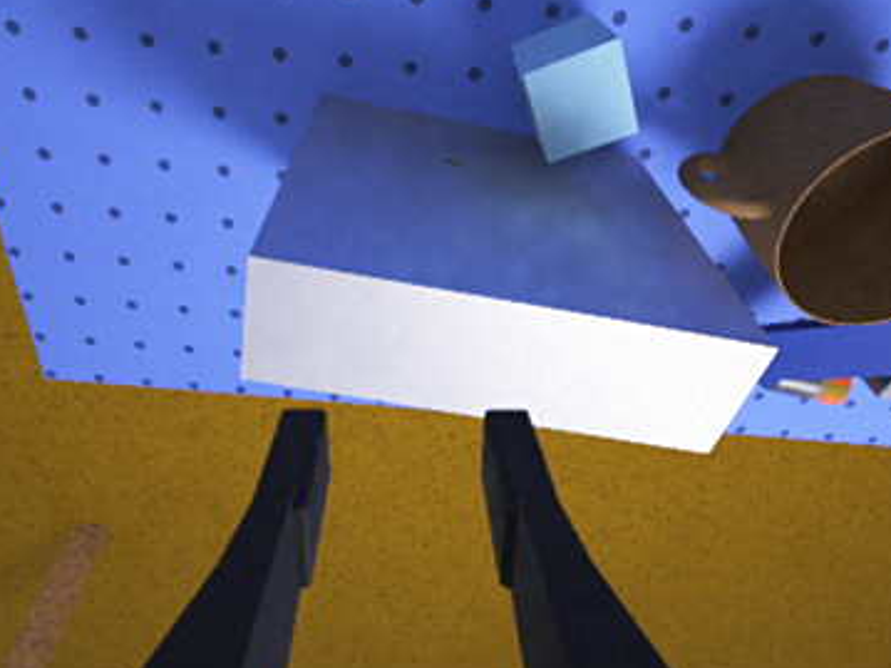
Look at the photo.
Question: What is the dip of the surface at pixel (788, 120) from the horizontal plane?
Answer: ~86 degrees

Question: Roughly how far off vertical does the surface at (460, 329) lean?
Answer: ~90 degrees

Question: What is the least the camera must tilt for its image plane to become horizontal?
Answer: ~37 degrees

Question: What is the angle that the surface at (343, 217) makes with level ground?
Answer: ~90 degrees

